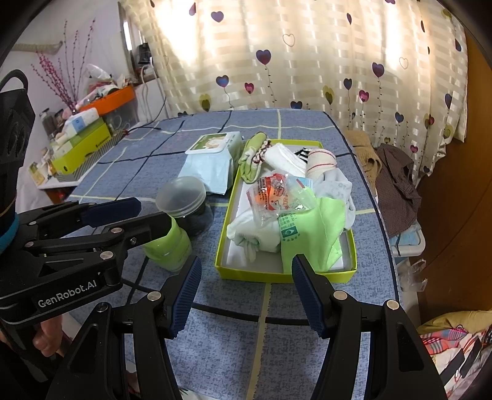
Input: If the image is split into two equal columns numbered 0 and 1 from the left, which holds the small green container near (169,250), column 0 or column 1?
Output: column 0
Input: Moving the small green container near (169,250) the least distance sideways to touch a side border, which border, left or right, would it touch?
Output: left
